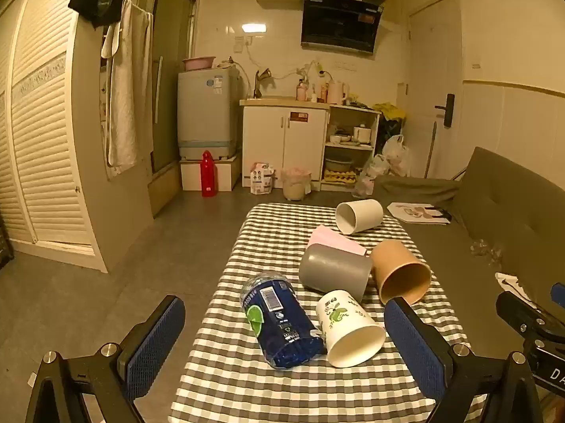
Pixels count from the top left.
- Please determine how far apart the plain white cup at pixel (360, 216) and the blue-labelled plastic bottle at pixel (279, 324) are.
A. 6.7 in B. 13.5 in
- B
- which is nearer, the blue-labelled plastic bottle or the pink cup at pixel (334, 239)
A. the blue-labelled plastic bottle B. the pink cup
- A
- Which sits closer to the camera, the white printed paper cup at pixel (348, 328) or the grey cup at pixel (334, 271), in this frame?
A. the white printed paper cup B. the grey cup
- A
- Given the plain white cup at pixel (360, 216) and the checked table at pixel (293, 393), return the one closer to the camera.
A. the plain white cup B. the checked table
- B
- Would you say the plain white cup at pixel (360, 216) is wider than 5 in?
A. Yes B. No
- B
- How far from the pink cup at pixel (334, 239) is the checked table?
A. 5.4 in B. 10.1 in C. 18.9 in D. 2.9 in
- B
